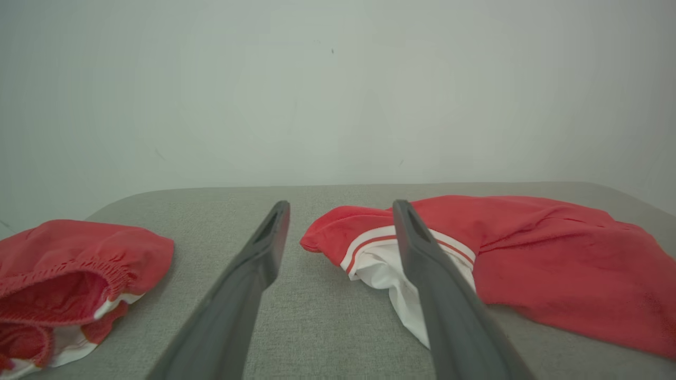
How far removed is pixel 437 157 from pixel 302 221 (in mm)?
473

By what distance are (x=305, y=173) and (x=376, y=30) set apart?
367 mm

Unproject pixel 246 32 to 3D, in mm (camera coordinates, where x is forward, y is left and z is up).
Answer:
(527, 190, 358)

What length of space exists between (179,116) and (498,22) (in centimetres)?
75.8

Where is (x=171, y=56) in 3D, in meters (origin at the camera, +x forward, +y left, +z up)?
(0.533, 0.355, 0.313)

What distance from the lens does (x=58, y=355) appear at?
19.5cm

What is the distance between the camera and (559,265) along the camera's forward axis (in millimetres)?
261

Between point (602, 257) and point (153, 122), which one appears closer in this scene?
point (602, 257)

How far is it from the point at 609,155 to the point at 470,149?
455 mm

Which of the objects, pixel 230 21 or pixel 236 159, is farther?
pixel 236 159

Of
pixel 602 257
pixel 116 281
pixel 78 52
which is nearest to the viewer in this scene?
pixel 116 281

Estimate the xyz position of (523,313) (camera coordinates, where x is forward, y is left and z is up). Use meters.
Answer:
(0.242, -0.179, -0.107)

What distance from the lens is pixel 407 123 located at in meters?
0.642

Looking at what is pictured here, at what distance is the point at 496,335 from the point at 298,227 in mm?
315

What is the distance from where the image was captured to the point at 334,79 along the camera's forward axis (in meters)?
0.584

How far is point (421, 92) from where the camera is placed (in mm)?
611

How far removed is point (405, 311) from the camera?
0.751 feet

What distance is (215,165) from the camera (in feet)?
2.127

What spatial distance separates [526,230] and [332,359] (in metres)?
0.246

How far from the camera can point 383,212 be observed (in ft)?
0.884

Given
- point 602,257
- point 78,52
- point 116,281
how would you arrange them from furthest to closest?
point 78,52, point 602,257, point 116,281

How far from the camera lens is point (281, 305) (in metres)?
0.249
